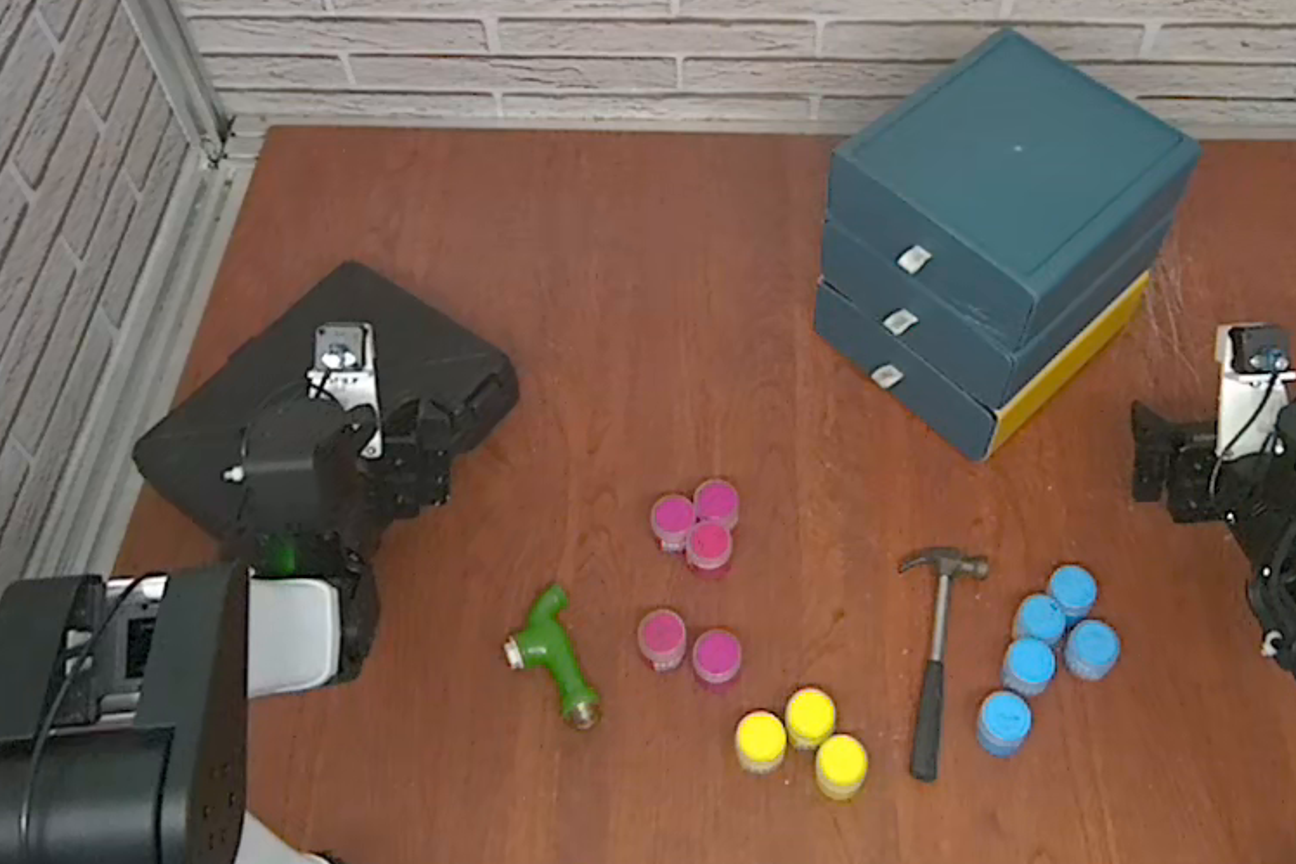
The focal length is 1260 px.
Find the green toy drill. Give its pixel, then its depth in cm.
(543, 643), 88.8 cm
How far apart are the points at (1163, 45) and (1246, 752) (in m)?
0.637
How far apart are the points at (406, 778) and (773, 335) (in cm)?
45.0
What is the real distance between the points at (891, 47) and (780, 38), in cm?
10.6
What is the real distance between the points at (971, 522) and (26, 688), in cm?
66.5
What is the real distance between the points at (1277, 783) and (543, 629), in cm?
51.7
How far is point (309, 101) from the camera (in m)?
1.244
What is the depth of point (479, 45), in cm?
119.6
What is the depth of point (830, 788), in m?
0.832
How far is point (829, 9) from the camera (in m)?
1.162
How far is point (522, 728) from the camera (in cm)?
87.0
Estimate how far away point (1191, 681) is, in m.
0.892
